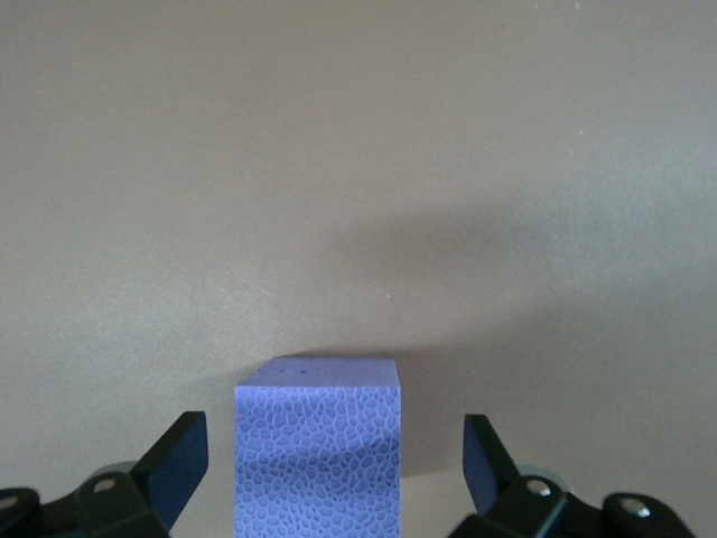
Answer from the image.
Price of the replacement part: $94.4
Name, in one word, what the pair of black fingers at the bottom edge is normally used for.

Gripping

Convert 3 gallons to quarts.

3 gallons is equal to 12 quarts.

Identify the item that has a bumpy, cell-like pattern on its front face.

It is a bluish-purple block.

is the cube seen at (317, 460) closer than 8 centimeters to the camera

no

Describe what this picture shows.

A bluish-purple block with a pebbled texture on its front sits on a plain gray surface between two black gripper fingers.

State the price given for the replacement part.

The replacement part is priced at $94.4.

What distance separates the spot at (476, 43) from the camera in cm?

roughly 21.6 centimeters

